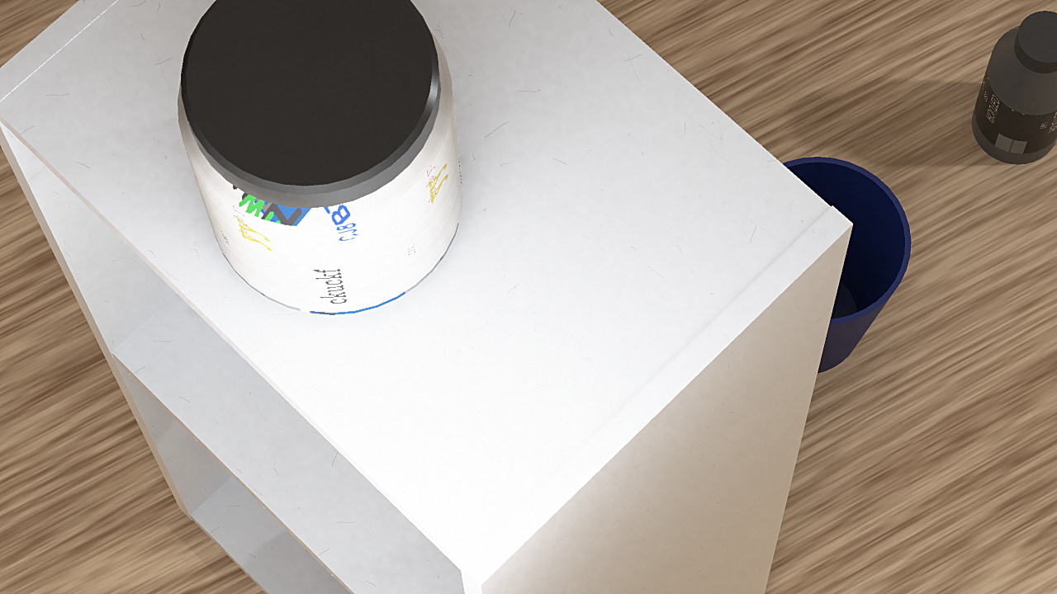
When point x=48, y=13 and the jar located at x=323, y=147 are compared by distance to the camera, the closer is the jar located at x=323, y=147.
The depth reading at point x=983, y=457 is one hundred forty-five centimetres.
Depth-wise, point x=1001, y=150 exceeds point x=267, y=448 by thirty-two centimetres.
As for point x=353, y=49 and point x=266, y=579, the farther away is point x=266, y=579.
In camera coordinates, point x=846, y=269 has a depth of one hundred forty-seven centimetres.
